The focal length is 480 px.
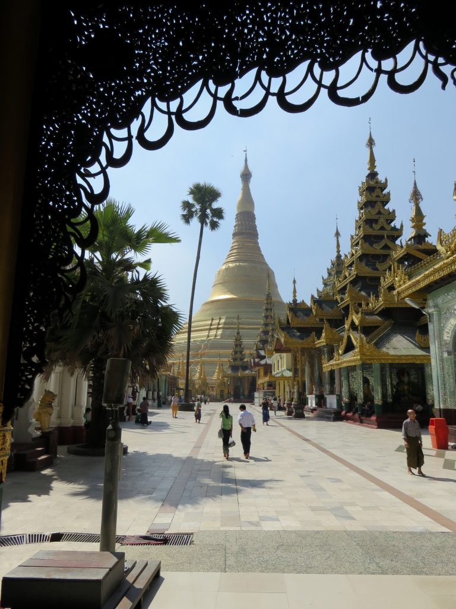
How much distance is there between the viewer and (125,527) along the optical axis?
6.07 meters

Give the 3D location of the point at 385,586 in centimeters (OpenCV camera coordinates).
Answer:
(131, 235, 397)

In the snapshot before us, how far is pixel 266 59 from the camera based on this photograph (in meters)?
3.02

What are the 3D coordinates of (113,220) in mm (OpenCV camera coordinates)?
(-3000, -2194, 12414)

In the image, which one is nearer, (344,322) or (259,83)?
(259,83)

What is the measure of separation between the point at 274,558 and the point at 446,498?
422 cm

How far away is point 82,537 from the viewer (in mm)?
5598

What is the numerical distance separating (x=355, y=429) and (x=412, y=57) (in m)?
19.3

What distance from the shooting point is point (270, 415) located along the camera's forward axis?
112 feet

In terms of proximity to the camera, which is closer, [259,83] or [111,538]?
[259,83]

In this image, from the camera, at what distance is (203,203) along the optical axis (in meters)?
37.9

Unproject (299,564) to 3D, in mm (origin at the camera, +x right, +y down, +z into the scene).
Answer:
(687, 2489, 4566)

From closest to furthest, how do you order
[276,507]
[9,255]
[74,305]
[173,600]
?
1. [9,255]
2. [173,600]
3. [276,507]
4. [74,305]

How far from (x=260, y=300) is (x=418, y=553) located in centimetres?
7506

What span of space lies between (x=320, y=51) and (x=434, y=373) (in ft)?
47.6

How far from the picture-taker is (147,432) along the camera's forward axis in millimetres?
19391

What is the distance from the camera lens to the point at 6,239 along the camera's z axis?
2.63m

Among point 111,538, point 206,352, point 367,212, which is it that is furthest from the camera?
point 206,352

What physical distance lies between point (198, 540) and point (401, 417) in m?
17.5

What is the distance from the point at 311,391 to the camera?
114ft

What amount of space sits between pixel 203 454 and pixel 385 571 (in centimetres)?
918

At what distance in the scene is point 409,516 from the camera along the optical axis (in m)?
6.52

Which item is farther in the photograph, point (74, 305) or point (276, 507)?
point (74, 305)
